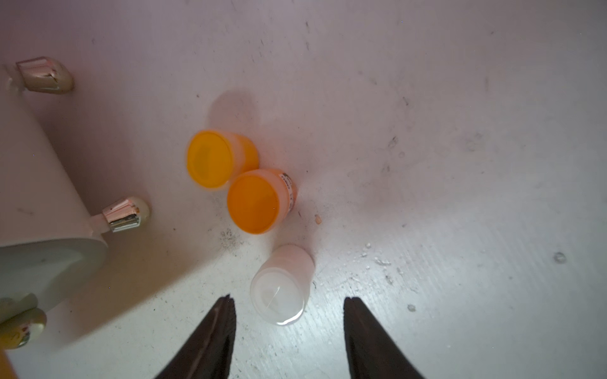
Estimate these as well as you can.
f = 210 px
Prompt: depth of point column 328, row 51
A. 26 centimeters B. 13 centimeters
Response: B

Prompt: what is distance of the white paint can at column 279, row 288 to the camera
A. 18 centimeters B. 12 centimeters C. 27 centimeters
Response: B

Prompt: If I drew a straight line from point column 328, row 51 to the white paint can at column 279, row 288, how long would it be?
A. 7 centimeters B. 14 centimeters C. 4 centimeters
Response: B

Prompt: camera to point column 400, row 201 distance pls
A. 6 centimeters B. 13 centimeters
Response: B

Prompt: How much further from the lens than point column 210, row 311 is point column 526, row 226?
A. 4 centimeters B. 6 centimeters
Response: A

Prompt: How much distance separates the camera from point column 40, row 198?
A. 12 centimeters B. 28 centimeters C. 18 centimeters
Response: A

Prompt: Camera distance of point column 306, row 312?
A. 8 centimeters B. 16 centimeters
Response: B

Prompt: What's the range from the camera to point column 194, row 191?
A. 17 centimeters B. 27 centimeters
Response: A

